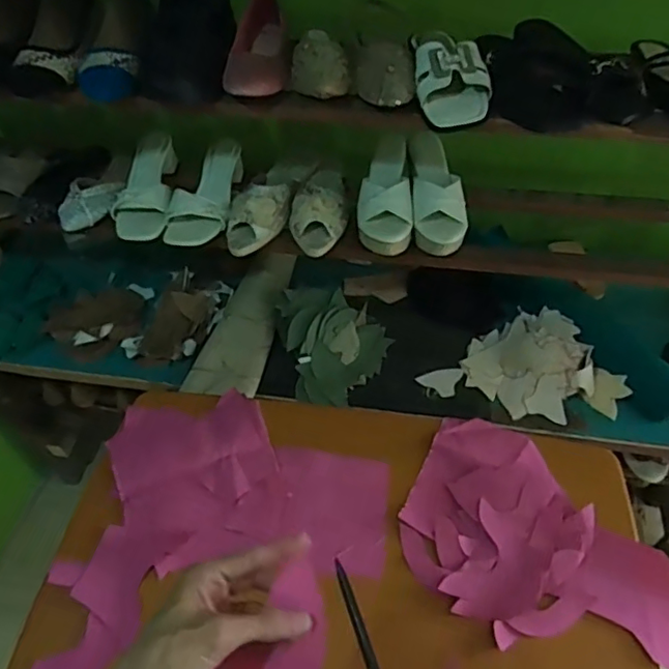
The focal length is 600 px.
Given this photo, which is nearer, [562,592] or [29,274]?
[562,592]

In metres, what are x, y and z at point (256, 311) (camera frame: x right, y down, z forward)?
(-0.147, -0.044, 1.127)

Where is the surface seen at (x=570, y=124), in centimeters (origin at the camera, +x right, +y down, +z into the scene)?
(27.6, -24.6, 70.4)

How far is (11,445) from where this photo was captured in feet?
4.49

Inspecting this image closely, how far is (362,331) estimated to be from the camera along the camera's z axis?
1.09 metres

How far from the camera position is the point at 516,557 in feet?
2.46

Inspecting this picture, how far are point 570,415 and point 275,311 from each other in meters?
0.53

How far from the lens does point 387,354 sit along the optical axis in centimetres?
107.9

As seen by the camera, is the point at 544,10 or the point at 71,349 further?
the point at 71,349

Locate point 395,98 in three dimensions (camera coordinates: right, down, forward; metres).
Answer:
(0.072, -0.280, 0.715)

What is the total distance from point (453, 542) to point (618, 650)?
21.3 cm

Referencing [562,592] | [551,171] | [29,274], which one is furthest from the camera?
[29,274]

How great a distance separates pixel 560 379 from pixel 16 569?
1.36 metres

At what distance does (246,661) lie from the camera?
450 millimetres

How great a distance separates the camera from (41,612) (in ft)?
2.38

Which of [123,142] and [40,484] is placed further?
[40,484]

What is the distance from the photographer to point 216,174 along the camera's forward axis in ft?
3.20

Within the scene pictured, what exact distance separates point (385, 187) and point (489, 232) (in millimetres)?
453

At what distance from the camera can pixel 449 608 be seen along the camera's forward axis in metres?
0.72

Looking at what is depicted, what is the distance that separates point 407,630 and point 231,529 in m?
0.25

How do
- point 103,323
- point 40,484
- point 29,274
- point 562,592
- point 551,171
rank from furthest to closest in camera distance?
point 40,484 → point 29,274 → point 103,323 → point 551,171 → point 562,592

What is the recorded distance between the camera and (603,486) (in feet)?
2.70

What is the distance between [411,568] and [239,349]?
486 millimetres
